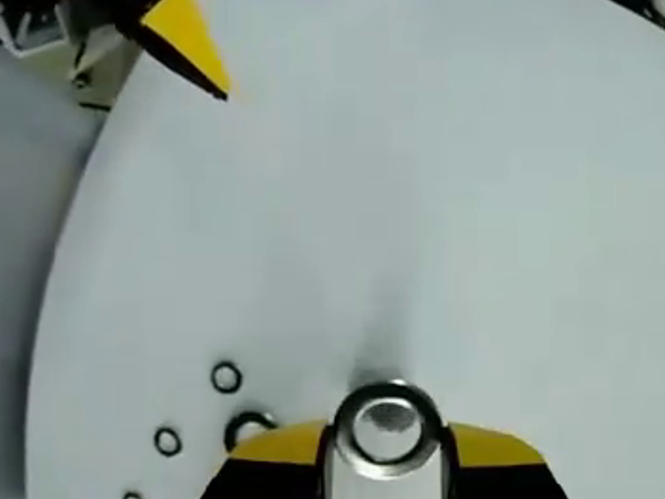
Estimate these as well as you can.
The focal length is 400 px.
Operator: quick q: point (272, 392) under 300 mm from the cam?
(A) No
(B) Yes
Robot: B
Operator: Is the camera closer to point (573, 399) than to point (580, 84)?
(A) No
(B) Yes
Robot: B
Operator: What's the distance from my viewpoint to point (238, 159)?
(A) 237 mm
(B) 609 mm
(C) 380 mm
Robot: A
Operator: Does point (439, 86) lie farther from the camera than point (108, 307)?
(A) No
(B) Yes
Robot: B
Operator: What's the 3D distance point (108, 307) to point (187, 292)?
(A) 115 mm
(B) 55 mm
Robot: B
